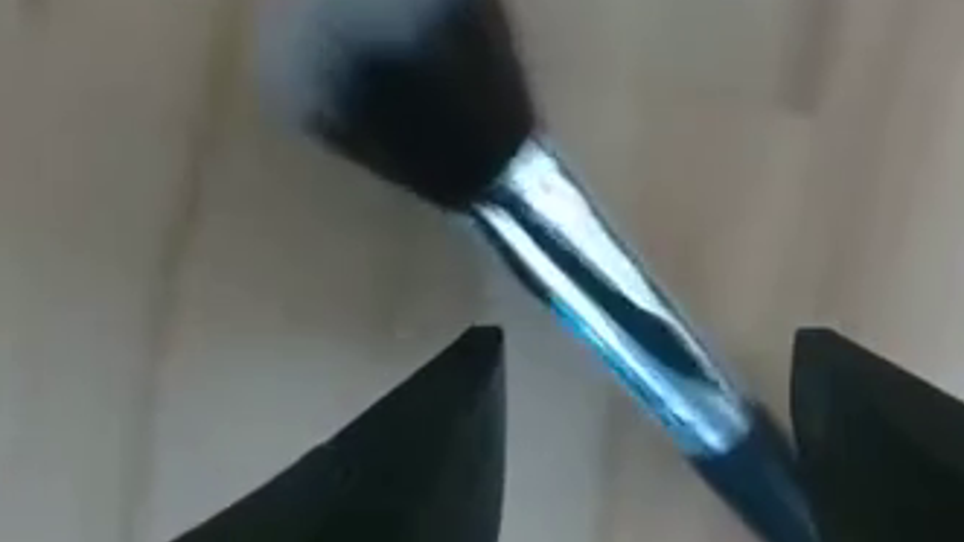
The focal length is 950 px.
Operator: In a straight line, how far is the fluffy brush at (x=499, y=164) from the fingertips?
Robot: 1.1 inches
